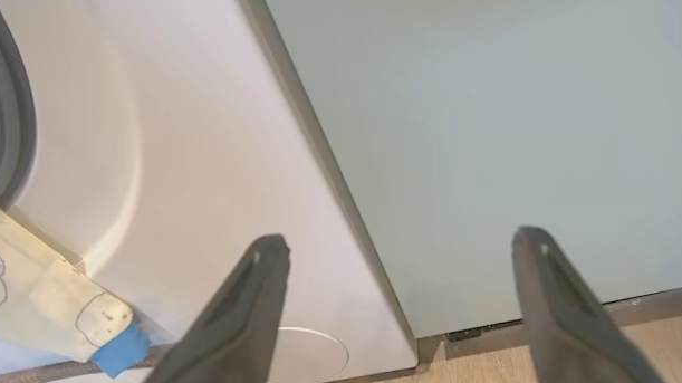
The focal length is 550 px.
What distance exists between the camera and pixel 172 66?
297mm

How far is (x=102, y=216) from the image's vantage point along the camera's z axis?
40.5 centimetres

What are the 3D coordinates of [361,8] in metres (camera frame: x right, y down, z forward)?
(0.011, -0.091, 0.268)

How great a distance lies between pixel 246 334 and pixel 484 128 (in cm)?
26.3

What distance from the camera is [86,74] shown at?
32.5 centimetres

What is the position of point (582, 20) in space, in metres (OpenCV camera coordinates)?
(0.126, -0.089, 0.267)

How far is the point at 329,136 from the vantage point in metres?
0.325

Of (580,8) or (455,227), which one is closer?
(580,8)

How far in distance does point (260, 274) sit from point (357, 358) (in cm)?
44.7

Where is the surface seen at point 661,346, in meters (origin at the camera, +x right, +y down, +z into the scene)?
(0.303, 0.148, 0.482)

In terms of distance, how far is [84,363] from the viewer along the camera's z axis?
1.686 ft

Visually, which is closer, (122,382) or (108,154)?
(108,154)

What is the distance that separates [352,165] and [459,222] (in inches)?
3.60

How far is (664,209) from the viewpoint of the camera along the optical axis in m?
0.364

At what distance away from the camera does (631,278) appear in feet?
1.388

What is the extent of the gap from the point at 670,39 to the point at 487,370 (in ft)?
1.197

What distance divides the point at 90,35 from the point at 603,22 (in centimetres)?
27.4

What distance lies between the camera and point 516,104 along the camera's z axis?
0.305 meters

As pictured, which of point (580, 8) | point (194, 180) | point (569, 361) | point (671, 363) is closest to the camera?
point (569, 361)

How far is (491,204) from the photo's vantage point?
0.364 metres

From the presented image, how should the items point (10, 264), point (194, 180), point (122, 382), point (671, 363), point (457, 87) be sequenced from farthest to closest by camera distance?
point (122, 382) → point (671, 363) → point (10, 264) → point (194, 180) → point (457, 87)

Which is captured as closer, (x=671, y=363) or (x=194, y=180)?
(x=194, y=180)

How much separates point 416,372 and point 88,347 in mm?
299
